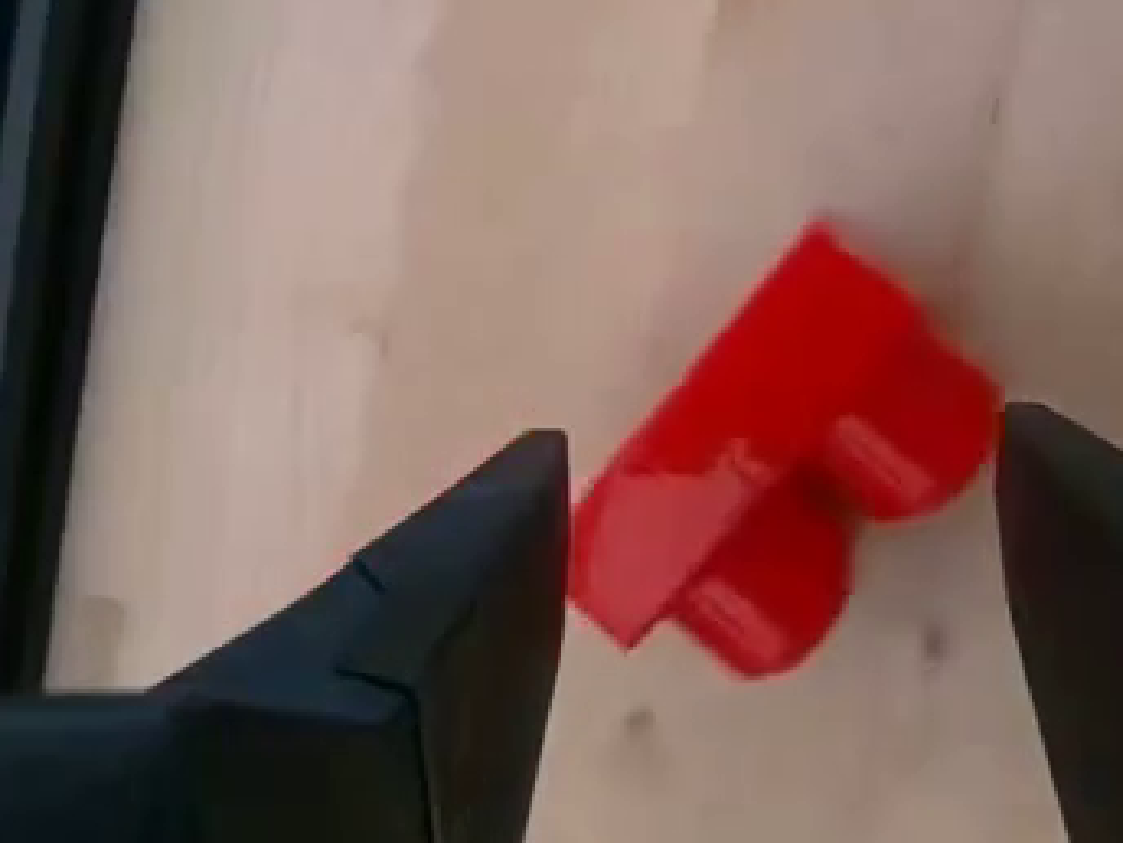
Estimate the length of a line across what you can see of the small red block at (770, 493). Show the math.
Physical size ≈ 4.9 cm
Opposite edges: (665, 620), (923, 313)
Size in the image = sqrt((923 - 665)^2 + (620 - 313)^2) = 401 px
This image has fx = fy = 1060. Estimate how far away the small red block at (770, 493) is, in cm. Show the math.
Depth = focal length * physical size / size in the image = 1060 * 4.9 / 401 = 13.0 cm
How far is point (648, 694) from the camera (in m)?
0.16
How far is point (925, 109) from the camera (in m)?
0.14
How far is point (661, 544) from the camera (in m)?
0.13
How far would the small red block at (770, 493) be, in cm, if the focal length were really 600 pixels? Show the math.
Depth = focal length * physical size / size in the image = 600 * 4.9 / 401 = 7.3 cm
